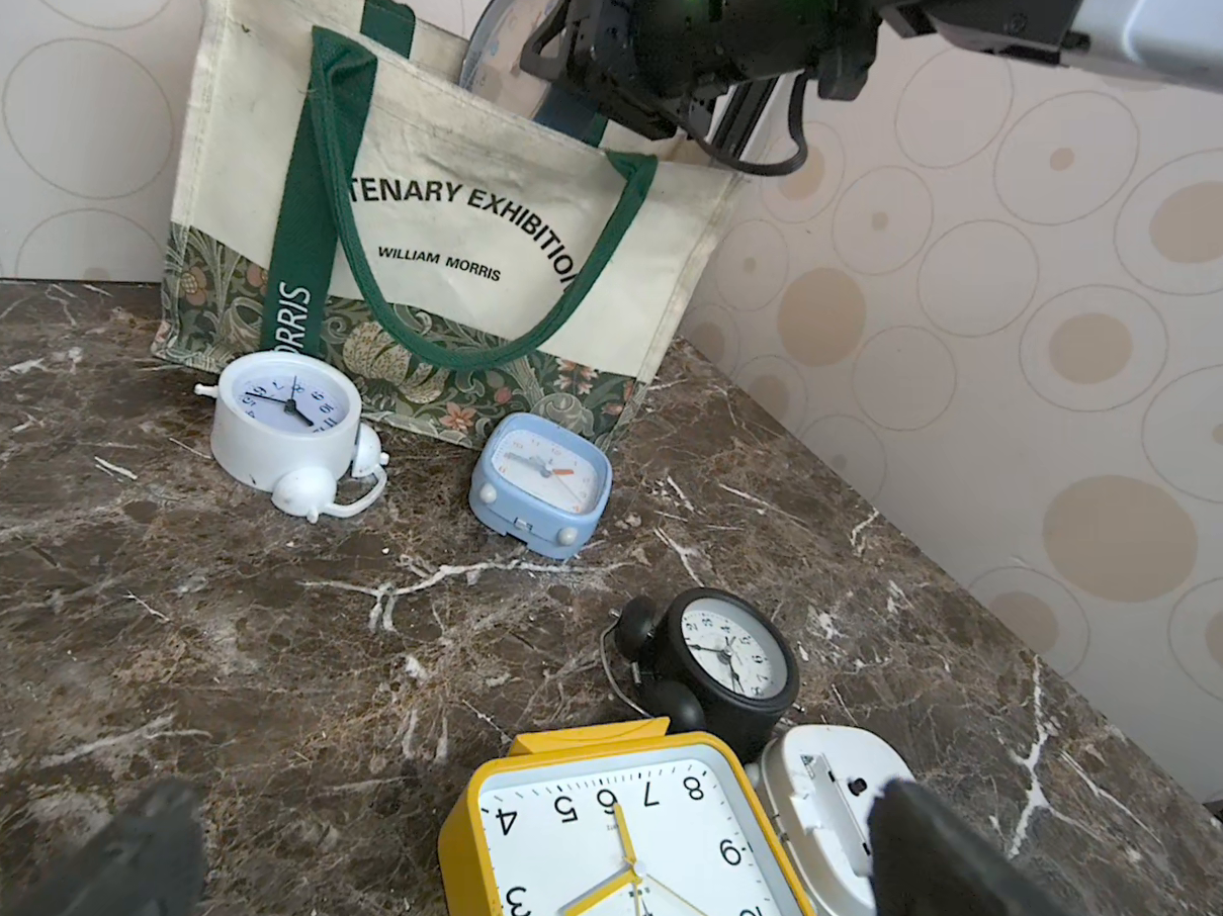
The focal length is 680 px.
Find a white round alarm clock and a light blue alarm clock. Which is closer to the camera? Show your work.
White round alarm clock: at (290, 433), depth ≈ 39.9 cm
Light blue alarm clock: at (539, 483), depth ≈ 46.5 cm
Compare the depths: 39.9 < 46.5
Closer to the camera: white round alarm clock
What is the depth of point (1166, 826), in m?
0.477
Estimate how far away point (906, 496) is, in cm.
72.8
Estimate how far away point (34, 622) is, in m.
0.306
